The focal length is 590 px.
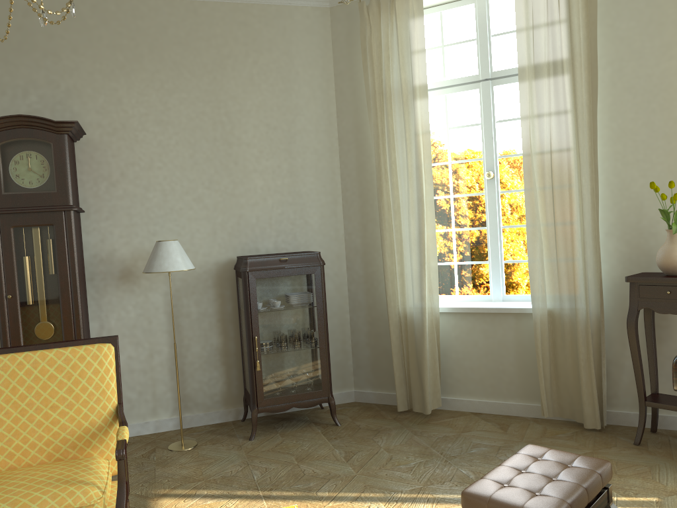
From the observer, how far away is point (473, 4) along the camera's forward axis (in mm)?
4869

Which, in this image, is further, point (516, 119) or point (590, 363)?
point (516, 119)

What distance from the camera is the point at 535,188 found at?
428 centimetres

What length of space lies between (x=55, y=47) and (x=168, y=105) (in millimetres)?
917

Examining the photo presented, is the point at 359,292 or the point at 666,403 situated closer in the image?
the point at 666,403

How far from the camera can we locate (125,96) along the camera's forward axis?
465 centimetres

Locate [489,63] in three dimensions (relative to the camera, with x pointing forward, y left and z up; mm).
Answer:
(4813, -1240, 1566)

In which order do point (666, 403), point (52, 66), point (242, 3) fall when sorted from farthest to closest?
point (242, 3)
point (52, 66)
point (666, 403)

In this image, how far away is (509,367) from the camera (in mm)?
4617

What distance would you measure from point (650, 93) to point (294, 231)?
2.88m

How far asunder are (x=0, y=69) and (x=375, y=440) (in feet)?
12.9

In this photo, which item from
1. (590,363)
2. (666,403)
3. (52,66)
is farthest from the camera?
(52,66)

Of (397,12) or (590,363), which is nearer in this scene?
(590,363)

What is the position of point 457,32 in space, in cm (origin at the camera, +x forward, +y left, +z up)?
(495, -100, 187)

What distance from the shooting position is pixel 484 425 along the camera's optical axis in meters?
4.43

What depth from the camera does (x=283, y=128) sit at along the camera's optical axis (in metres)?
5.04

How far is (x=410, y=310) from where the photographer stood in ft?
15.7

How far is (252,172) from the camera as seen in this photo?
4.96 metres

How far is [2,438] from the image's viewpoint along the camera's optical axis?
2.70 m

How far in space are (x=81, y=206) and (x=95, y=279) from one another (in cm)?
58

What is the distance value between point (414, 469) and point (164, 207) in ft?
9.12

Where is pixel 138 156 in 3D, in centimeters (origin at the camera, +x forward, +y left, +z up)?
(469, 160, 78)

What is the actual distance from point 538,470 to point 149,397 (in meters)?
3.40
